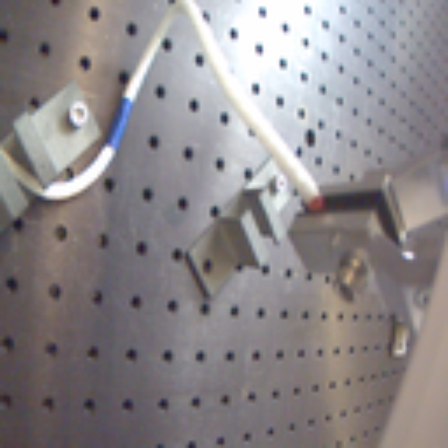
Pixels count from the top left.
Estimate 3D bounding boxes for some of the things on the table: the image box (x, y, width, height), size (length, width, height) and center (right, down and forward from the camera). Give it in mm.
- gray metal bracket: [189, 161, 101, 137], [91, 31, 28], [20, 0, 245] mm

